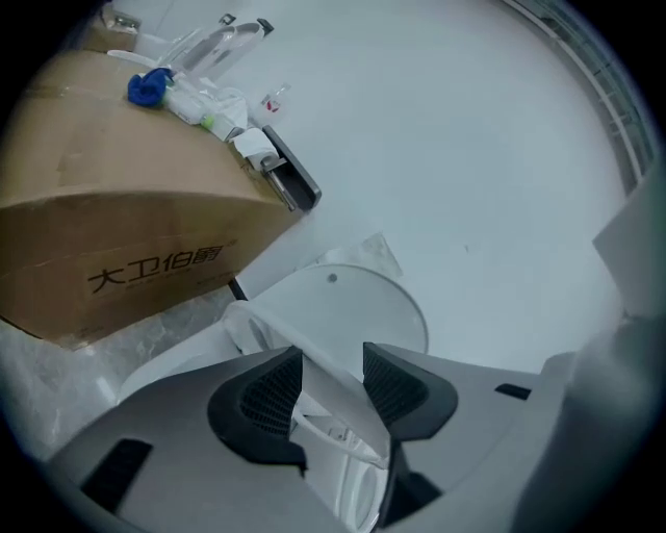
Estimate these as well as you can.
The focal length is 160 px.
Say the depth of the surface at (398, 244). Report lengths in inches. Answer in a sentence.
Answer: From the viewpoint of this photo, the surface at (398, 244) is 19.7 in away.
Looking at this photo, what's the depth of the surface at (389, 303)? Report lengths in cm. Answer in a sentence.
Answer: The surface at (389, 303) is at a depth of 26.5 cm.
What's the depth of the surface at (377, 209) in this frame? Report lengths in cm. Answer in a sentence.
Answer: Relative to the camera, the surface at (377, 209) sits at a depth of 49.5 cm.
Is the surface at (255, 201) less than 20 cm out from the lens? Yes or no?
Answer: no
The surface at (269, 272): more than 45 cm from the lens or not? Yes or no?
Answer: yes
